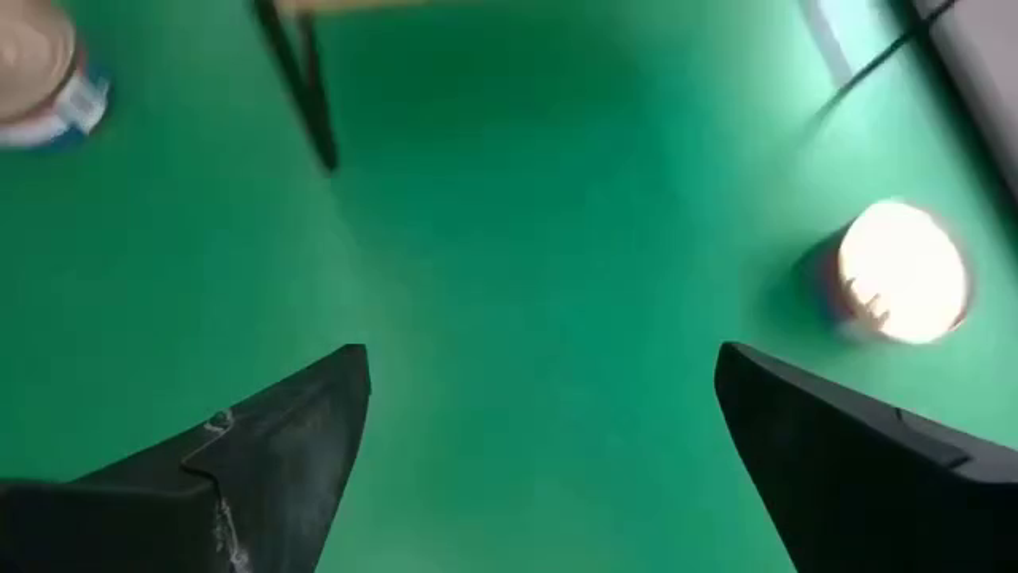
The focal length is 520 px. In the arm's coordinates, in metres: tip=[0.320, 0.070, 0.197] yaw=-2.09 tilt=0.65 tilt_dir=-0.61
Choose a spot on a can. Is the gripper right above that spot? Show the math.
Can: at (54, 86)
Spot straight below the gripper: (502, 414)
Gap right in the image ≈ -0.252 m
Gap up in the image ≈ 0.171 m
Image right, in the arm's axes = (cos(yaw), sin(yaw)) = (cos(-2.09), sin(-2.09)) = (-0.496, -0.868)
Image up, in the arm's axes = (-sin(yaw), cos(yaw)) = (0.868, -0.496)
Move = gap right × image right + gap up × image up = -0.252 × (-0.496, -0.868) + 0.171 × (0.868, -0.496) = (0.273, 0.134) m
Goal = tip + move = (0.320, 0.070) + (0.273, 0.134) = (0.593, 0.204) m
Length of the move = √(0.273² + 0.134²) = 0.304 m
Lined up (within 0.02 m)? 0.304 ≥ 0.02, so no
